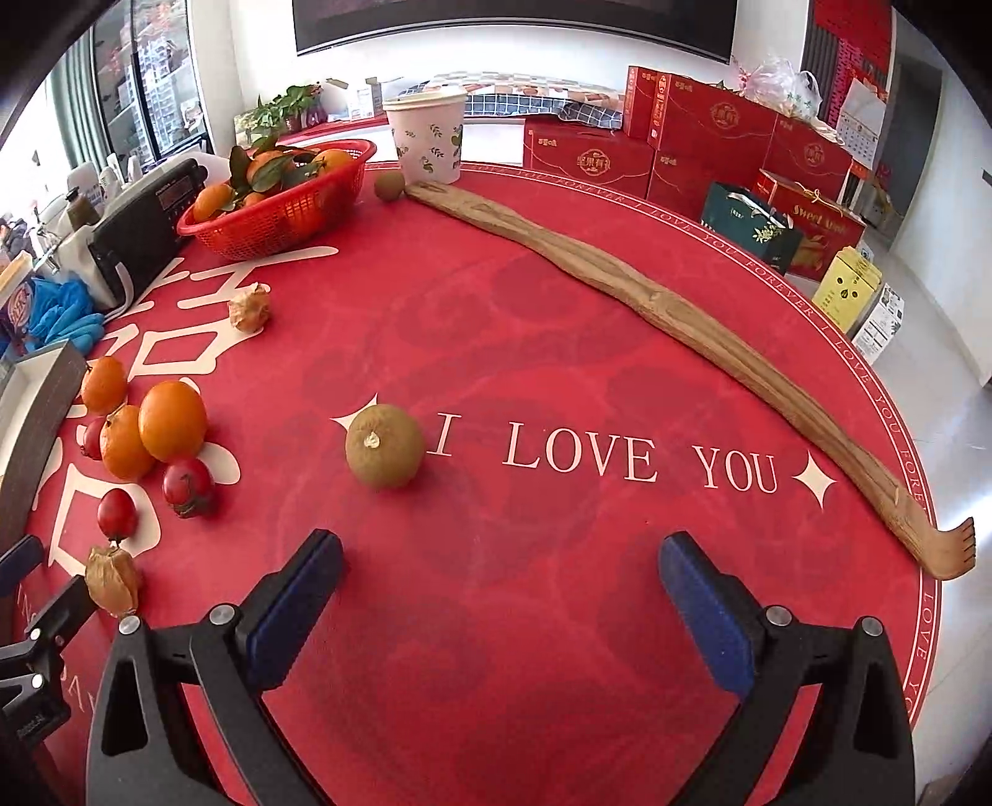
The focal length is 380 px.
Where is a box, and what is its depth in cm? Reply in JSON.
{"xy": [580, 152], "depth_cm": 97.1}
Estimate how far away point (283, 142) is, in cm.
110.2
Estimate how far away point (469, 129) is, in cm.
112.2
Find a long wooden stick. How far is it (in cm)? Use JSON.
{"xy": [663, 314], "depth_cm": 16.8}
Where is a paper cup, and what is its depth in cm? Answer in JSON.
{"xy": [425, 121], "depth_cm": 22.5}
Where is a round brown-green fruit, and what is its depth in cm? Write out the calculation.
Position in the image: (384, 443)
Opposite edges: (385, 404), (385, 488)
Apparent size = 488 - 404 = 84 px
Real size ≈ 2.6 cm
Depth = focal length * real size / apparent size = 380 * 2.6 / 84 = 11.8 cm
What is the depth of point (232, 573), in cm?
10.4
